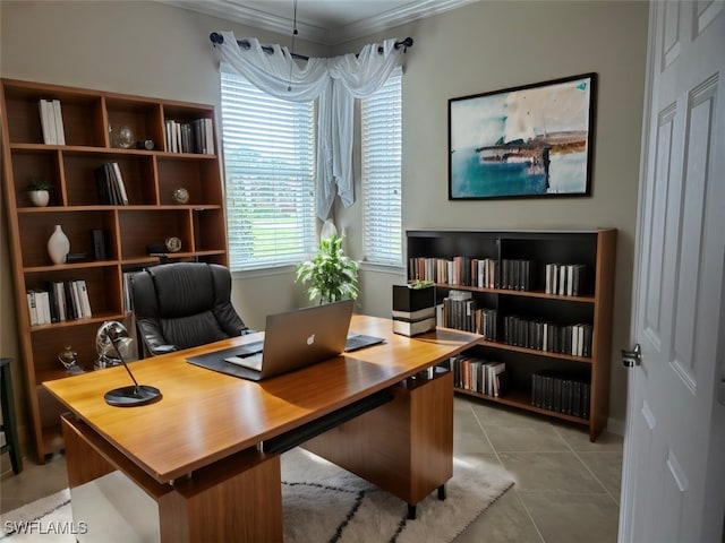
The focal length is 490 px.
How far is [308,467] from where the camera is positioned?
2.69 meters

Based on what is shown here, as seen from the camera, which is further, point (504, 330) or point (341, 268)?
point (341, 268)

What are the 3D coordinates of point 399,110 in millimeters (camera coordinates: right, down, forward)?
(301, -1321, 4039)

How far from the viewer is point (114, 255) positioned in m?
3.15

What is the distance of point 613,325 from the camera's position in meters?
3.06

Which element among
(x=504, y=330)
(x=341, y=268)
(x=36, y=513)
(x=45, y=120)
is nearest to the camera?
(x=36, y=513)

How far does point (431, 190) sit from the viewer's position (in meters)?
3.88

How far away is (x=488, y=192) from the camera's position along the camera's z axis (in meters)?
3.51

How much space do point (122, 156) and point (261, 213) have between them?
1157 millimetres

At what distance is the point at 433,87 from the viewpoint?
376 cm

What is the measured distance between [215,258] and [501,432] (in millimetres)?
2329

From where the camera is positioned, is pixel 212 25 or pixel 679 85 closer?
pixel 679 85

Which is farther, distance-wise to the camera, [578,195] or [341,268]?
[341,268]

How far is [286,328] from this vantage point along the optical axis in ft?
5.90

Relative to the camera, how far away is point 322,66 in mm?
4211

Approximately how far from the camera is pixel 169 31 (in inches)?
136

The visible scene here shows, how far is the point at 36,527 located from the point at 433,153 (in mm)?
3306

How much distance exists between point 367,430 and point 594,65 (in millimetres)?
2506

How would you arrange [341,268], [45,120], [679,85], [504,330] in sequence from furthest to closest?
[341,268]
[504,330]
[45,120]
[679,85]

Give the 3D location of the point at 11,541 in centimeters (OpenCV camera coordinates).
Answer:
(-151, 116, 212)

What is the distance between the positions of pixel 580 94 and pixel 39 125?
329 cm

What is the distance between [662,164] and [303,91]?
10.6 feet

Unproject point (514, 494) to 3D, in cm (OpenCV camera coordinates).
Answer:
(75, 110, 243)
